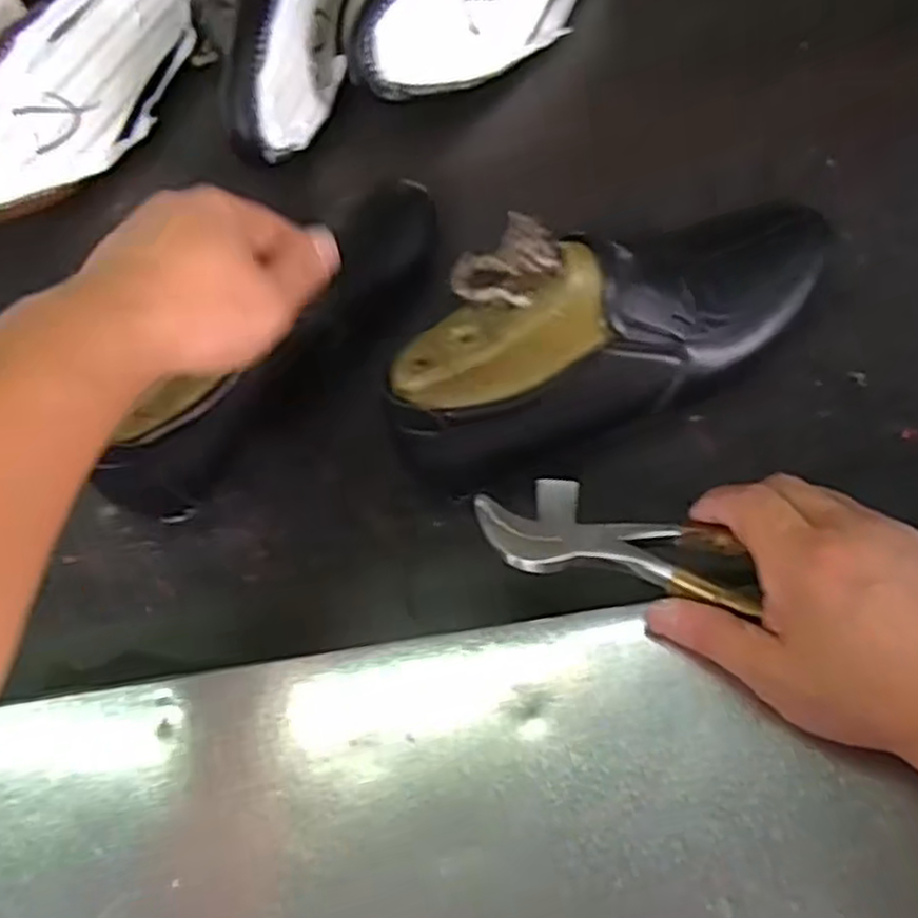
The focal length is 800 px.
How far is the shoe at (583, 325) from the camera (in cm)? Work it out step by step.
Opposite edges: (388, 400), (830, 228)
True size parallel to the image plane ≈ 25.0 cm
Size in the image = √((830 − 388)² + (400 − 228)²) = 474 px
Depth = focal length × true size ÷ size in the image = 800 × 25.0 ÷ 474 = 42.2 cm
